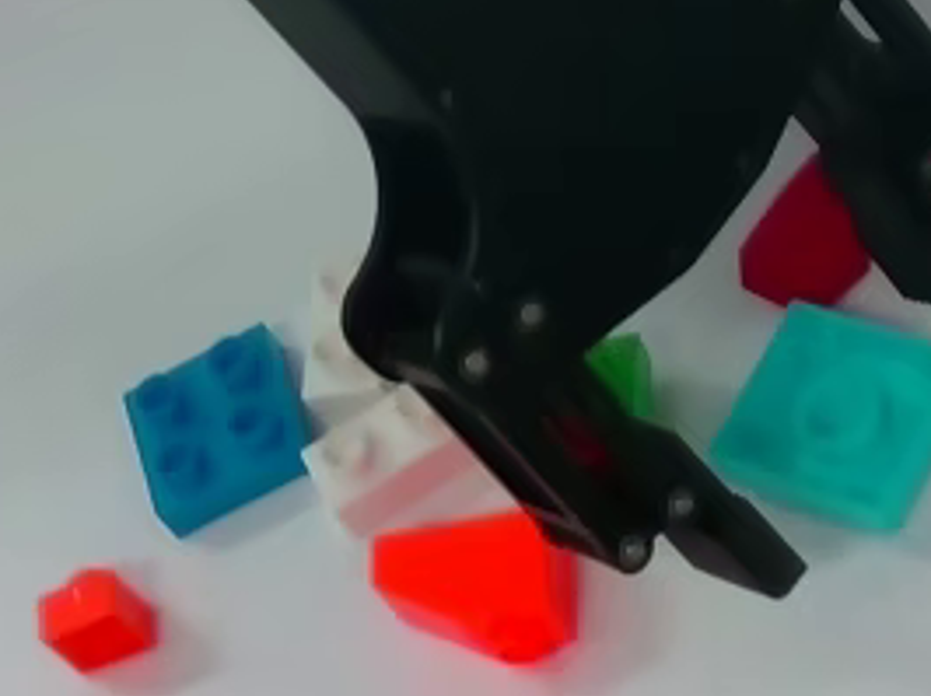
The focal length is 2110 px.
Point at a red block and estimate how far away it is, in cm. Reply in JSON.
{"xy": [803, 253], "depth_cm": 35.8}
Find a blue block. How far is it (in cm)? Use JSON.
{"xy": [218, 428], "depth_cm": 39.2}
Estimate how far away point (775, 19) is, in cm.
25.5
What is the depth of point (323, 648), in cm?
37.1
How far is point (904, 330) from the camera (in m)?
0.35
